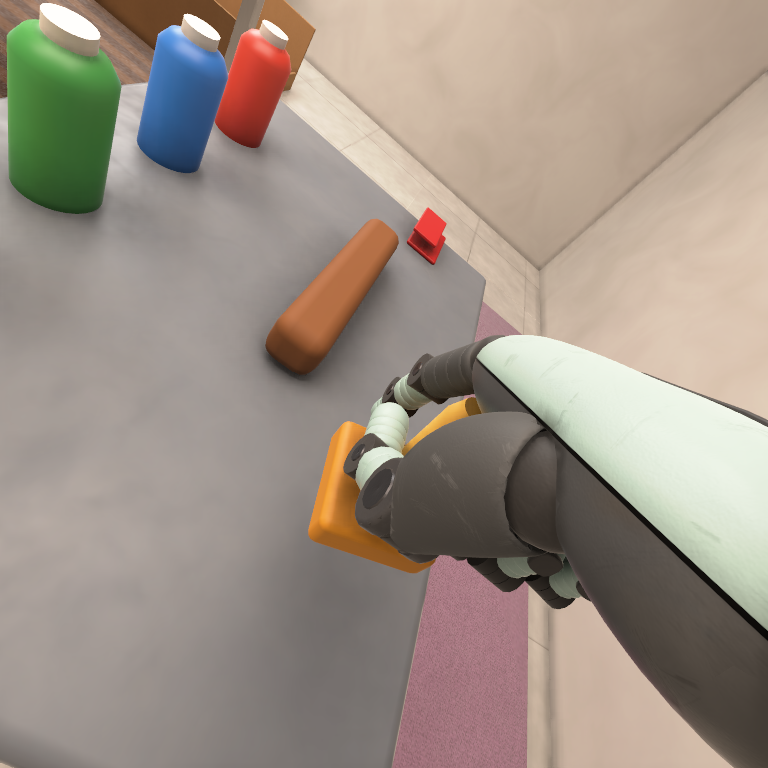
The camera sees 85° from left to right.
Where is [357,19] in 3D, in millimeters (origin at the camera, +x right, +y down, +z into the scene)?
(-173, -2383, 2725)

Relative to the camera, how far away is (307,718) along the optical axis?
19.0 centimetres

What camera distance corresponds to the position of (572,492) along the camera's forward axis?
6.4 cm

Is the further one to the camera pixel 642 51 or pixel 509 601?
pixel 642 51

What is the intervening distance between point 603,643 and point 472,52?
3.23 metres

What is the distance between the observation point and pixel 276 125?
1.602 ft

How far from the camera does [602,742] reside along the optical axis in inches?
40.32

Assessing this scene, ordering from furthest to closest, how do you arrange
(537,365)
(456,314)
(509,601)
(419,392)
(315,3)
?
(315,3)
(509,601)
(456,314)
(419,392)
(537,365)

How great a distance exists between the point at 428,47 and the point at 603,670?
3379 mm

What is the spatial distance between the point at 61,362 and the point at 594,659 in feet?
4.72

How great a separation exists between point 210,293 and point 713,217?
2452mm

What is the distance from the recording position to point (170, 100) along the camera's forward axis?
0.988 feet

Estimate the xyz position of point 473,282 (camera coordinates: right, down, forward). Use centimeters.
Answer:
(12.3, -13.9, 57.1)

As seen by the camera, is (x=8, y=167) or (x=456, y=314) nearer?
(x=8, y=167)

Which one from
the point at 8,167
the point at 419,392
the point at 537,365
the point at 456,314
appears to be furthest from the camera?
the point at 456,314

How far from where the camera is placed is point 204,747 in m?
0.17

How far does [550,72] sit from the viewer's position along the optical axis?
2.63m

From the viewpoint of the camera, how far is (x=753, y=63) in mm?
2372

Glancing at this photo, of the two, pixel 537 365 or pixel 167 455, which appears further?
pixel 167 455

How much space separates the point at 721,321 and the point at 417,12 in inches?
101.94

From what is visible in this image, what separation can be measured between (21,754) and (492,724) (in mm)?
1220

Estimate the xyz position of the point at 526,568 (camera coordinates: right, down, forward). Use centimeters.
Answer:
(4.0, 5.2, 11.8)

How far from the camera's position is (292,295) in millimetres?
342
